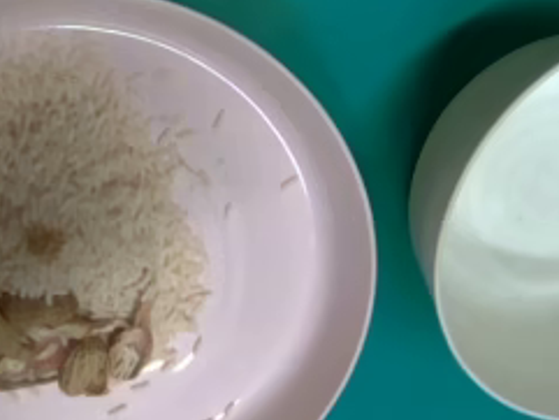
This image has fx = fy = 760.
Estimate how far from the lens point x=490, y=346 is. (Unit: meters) Point x=490, y=346 sits about 0.261 m away.
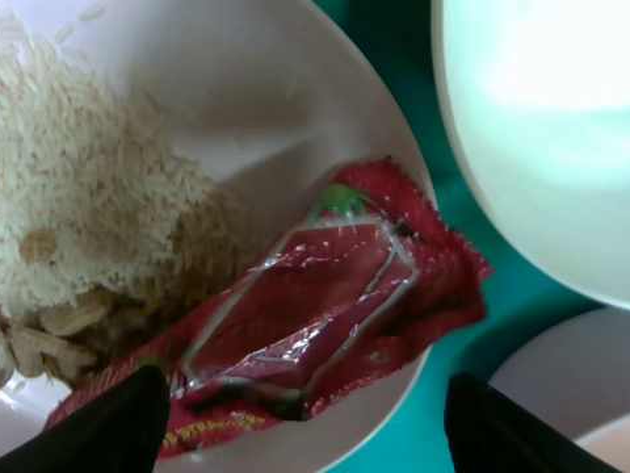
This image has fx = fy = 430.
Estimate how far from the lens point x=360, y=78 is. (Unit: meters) Point x=360, y=78 sits about 0.098 m away.
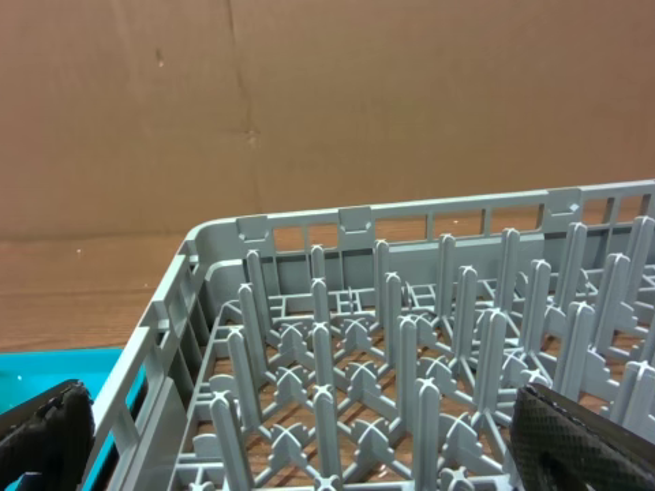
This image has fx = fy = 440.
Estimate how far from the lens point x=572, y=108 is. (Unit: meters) Point x=572, y=108 sits about 0.555 m away.
